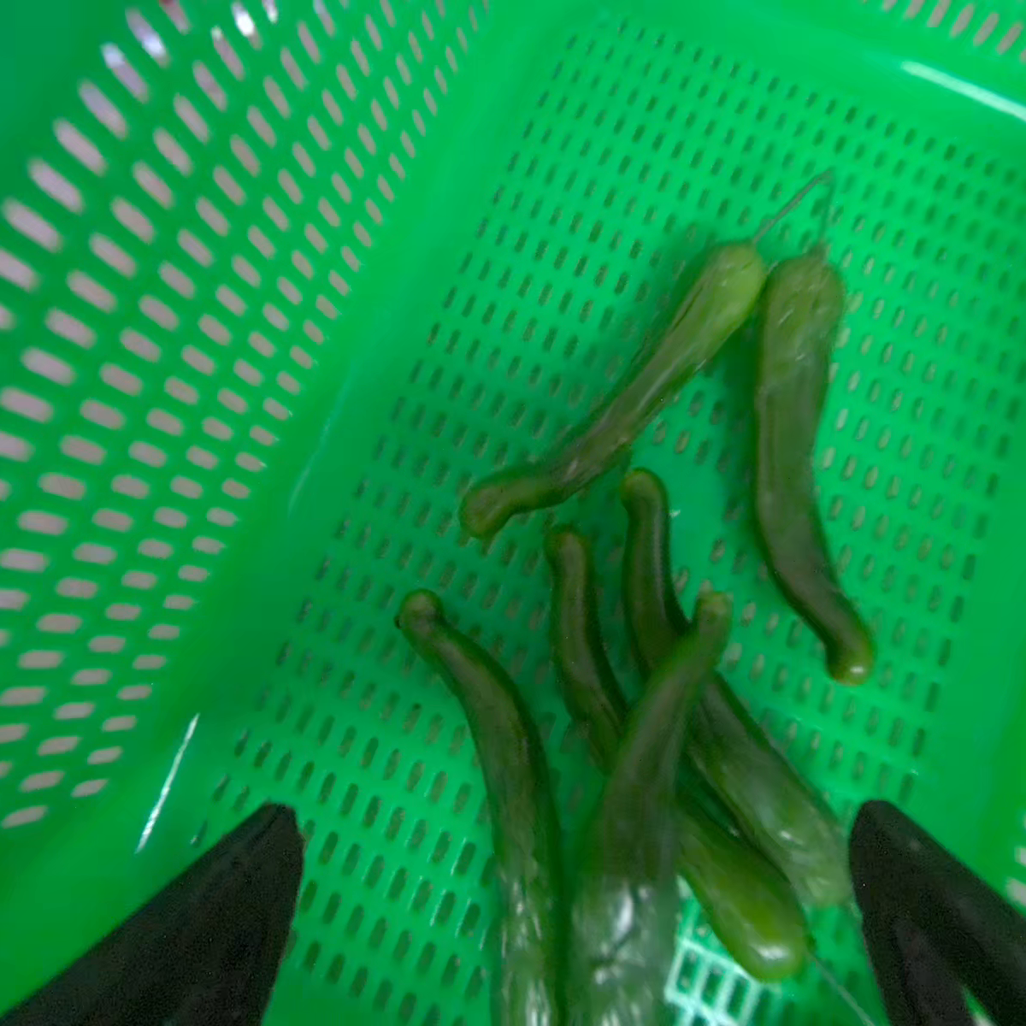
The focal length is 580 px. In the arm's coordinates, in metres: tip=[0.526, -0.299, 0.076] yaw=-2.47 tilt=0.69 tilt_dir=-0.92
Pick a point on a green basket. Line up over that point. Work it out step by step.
Green basket: at (178, 283)
Where the gripper would land: (564, 767)
Gap right in the picture ≈ -0.076 m
Gap up in the picture ≈ 0.095 m
Picture right, in the arm's axes = (cos(yaw), sin(yaw)) = (cos(-2.47), sin(-2.47)) = (-0.783, -0.622)
Picture up, in the arm's axes = (-sin(yaw), cos(yaw)) = (0.622, -0.783)
Move = gap right × picture right + gap up × picture up = -0.076 × (-0.783, -0.622) + 0.095 × (0.622, -0.783) = (0.119, -0.027) m
New position = tip + move = (0.526, -0.299) + (0.119, -0.027) = (0.645, -0.326) m
Length of the move = √(0.119² + (-0.027)²) = 0.122 m
Lined up before the move (within 0.02 m)? 0.122 ≥ 0.02, so no
